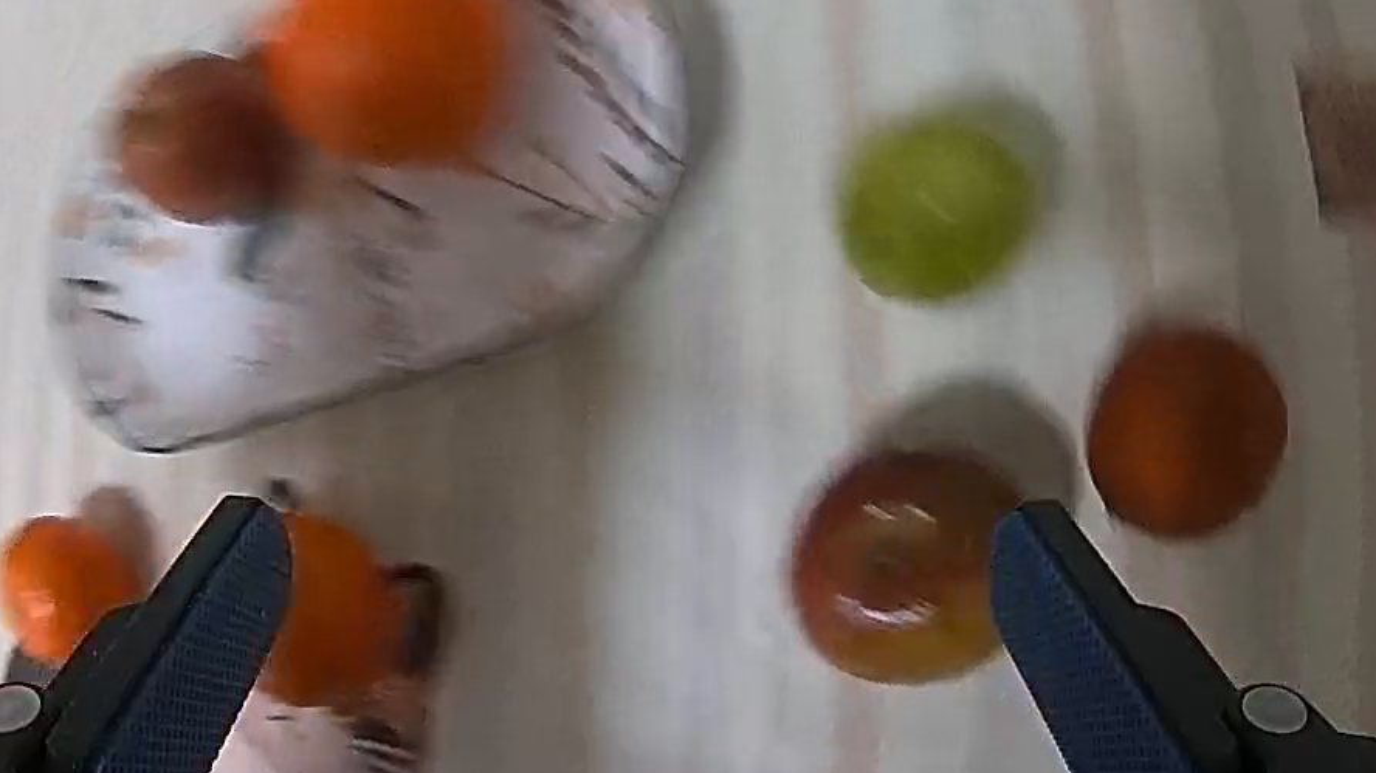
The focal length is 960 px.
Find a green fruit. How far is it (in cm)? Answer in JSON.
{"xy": [939, 205], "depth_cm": 22.2}
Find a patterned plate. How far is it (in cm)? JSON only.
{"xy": [191, 330], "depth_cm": 34.8}
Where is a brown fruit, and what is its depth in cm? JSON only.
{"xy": [1189, 422], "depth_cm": 19.4}
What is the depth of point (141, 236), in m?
0.367
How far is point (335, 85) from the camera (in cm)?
26.7
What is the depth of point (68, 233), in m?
0.360
